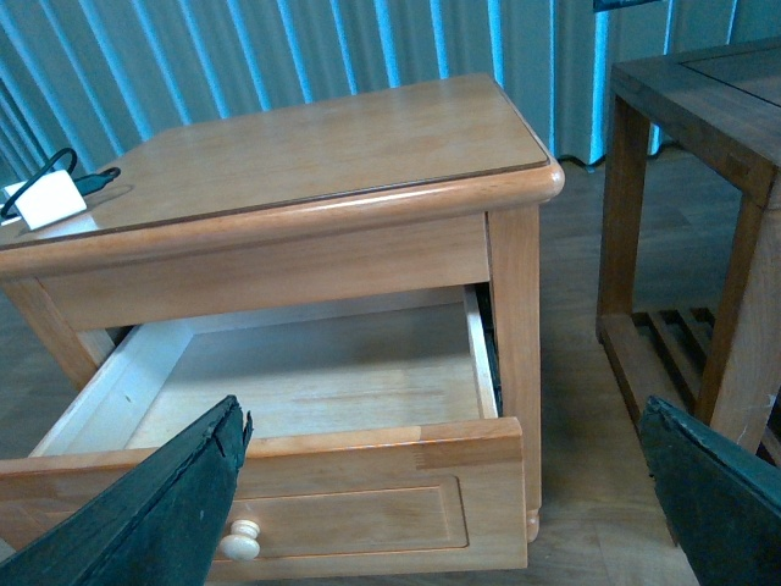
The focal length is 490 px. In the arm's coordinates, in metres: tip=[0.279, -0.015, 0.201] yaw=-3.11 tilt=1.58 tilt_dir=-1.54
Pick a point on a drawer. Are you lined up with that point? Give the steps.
Drawer: at (383, 469)
Going straight down, the gripper lands at: (455, 536)
Offset right in the picture ~ -0.043 m
Offset up in the picture ~ 0.122 m
Picture right, in the arm's axes = (cos(yaw), sin(yaw)) = (cos(-3.11), sin(-3.11)) = (-1.000, -0.032)
Picture up, in the arm's axes = (-sin(yaw), cos(yaw)) = (0.032, -1.000)
Move = offset right * picture right + offset up * picture up = -0.043 * (-1.000, -0.032) + 0.122 * (0.032, -1.000) = (0.047, -0.121) m
Target = tip + move = (0.279, -0.015) + (0.047, -0.121) = (0.326, -0.136) m
Length of the move = sqrt(0.047**2 + (-0.121)**2) = 0.130 m
Lined up (within 0.02 m)? 0.130 >= 0.02, so no
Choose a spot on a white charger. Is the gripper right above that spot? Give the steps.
White charger: at (53, 198)
Going straight down, the gripper lands at: (455, 536)
Offset right in the picture ~ -0.298 m
Offset up in the picture ~ 0.313 m
Picture right, in the arm's axes = (cos(yaw), sin(yaw)) = (cos(-3.11), sin(-3.11)) = (-1.000, -0.032)
Picture up, in the arm's axes = (-sin(yaw), cos(yaw)) = (0.032, -1.000)
Move = offset right * picture right + offset up * picture up = -0.298 * (-1.000, -0.032) + 0.313 * (0.032, -1.000) = (0.308, -0.303) m
Target = tip + move = (0.279, -0.015) + (0.308, -0.303) = (0.587, -0.318) m
Length of the move = sqrt(0.308**2 + (-0.303)**2) = 0.432 m
Lined up (within 0.02 m)? 0.432 >= 0.02, so no
